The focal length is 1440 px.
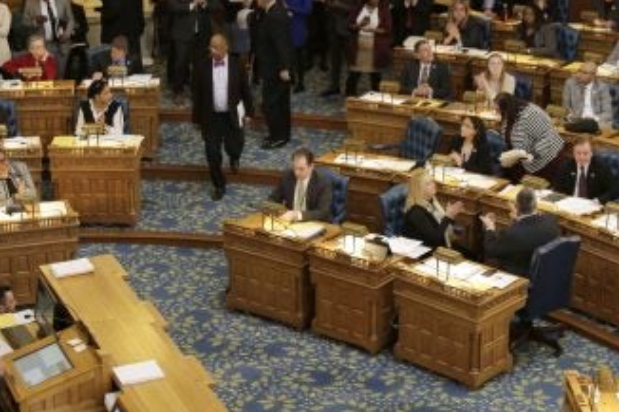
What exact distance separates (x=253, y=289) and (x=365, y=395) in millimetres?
1644

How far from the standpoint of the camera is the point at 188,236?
13232 millimetres

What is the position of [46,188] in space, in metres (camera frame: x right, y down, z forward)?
(-2.53, -0.16, 13.75)

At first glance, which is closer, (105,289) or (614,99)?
(105,289)

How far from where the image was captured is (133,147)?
527 inches

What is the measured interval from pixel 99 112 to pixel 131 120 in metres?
1.22

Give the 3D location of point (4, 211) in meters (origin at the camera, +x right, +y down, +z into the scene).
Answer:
(-2.54, 0.05, 11.92)

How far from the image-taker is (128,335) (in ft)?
29.7

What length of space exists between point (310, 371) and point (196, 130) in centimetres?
569

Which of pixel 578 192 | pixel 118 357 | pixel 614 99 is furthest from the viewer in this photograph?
pixel 614 99

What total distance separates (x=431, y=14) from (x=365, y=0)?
6.92 ft

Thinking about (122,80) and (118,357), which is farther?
(122,80)

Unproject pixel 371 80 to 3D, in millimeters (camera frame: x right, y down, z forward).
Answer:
(732, -1489, 17049)

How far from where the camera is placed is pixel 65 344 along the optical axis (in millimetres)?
8800

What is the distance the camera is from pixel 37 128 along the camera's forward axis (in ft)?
49.2

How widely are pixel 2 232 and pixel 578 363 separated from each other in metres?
4.69

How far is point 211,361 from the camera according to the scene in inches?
434

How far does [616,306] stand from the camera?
11.5 meters

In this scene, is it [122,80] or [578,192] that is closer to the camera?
[578,192]

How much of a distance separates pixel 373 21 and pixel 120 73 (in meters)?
3.04

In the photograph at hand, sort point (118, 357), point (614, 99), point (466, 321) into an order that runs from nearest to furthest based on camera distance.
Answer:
point (118, 357) → point (466, 321) → point (614, 99)

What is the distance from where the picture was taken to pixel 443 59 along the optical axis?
16271 millimetres

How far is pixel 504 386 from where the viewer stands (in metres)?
10.6
